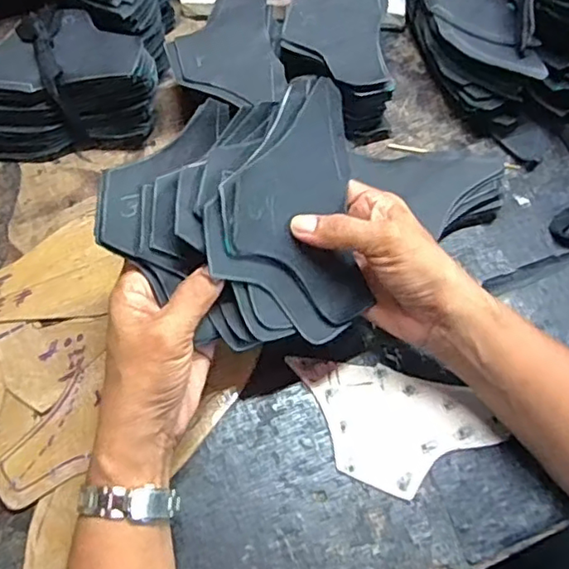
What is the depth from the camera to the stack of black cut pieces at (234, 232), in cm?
36.1
